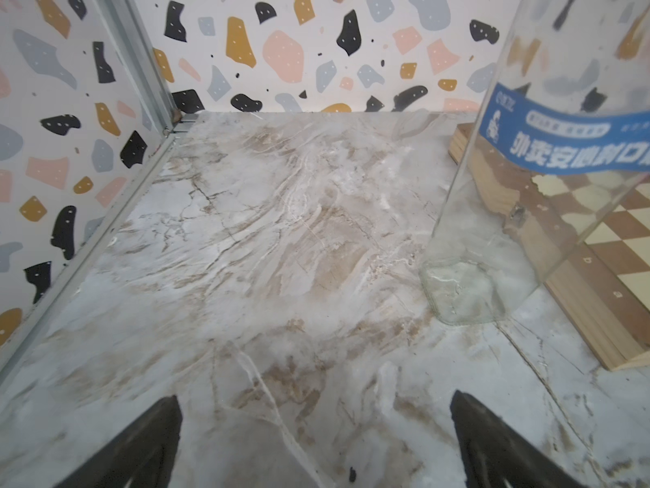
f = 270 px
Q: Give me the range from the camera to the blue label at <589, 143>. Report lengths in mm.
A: Approx. 97 mm
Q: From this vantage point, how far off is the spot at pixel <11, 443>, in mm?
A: Approx. 154 mm
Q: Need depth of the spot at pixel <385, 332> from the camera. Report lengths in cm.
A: Approx. 19.4 cm
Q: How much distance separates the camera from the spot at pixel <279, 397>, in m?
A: Approx. 0.168 m
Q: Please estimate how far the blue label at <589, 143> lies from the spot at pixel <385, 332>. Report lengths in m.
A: Approx. 0.141 m
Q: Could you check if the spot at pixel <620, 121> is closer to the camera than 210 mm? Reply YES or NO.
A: YES
